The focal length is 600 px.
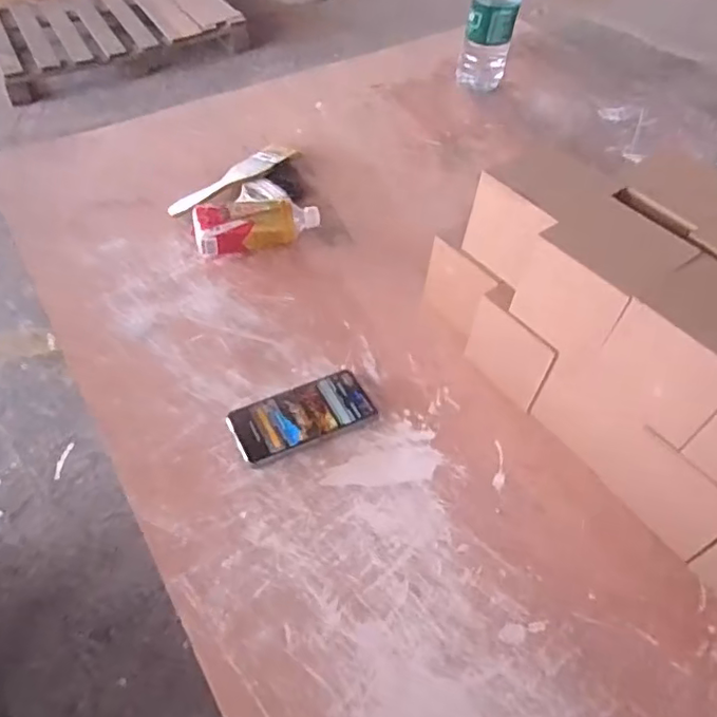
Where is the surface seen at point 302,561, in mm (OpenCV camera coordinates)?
(-58, 201, 605)

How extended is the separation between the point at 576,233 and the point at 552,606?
1.179ft

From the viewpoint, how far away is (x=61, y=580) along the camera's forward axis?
1.24 m

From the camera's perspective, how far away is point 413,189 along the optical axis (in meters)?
1.01

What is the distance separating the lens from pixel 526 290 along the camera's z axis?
66.1 centimetres

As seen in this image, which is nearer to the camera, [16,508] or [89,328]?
[89,328]

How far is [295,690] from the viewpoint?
53.4 cm

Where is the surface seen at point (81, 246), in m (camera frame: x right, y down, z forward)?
(-0.412, -0.167, 0.856)

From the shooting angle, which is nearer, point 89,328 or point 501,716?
point 501,716

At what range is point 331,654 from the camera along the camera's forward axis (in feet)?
1.82

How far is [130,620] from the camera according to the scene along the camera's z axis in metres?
1.20

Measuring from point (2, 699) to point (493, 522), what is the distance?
104.7 cm

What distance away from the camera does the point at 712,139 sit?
1.16 meters

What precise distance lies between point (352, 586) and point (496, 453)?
22.9cm

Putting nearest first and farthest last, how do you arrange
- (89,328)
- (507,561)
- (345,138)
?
1. (507,561)
2. (89,328)
3. (345,138)

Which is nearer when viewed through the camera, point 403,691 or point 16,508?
point 403,691

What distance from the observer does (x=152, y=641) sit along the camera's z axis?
1.16 meters

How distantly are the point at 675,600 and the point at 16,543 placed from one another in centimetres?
126.2

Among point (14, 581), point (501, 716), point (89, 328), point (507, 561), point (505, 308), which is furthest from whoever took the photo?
point (14, 581)

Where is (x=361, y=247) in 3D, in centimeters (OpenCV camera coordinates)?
(0.2, -17.0, 91.3)

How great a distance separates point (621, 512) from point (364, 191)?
1.998 ft

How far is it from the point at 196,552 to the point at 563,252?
46.1cm

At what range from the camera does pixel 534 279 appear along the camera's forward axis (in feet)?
2.11
